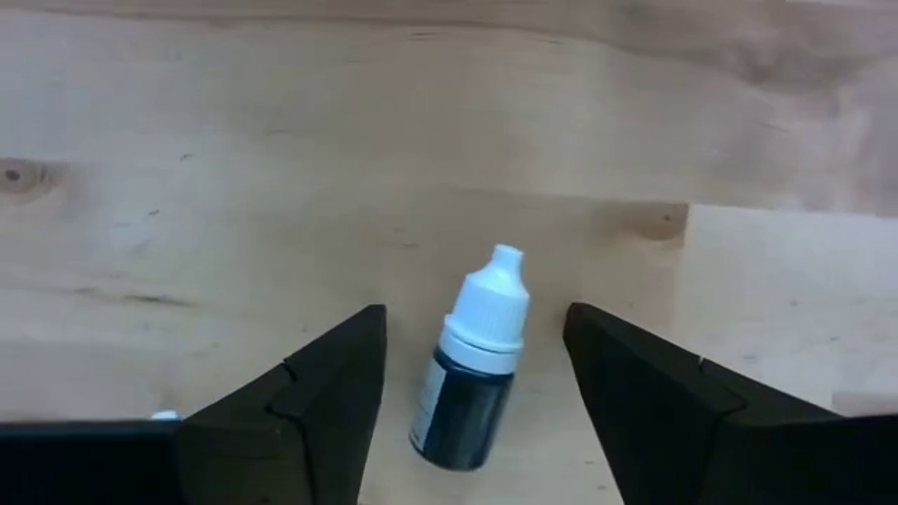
Toward the white cap at pixel x=484, y=321 in the image: is the small bottle moved up or down?
=> Up.
Please say whether the white cap at pixel x=484, y=321 is too wide for gripper fingers that open to 3.5 cm. Return a boolean.
=> False
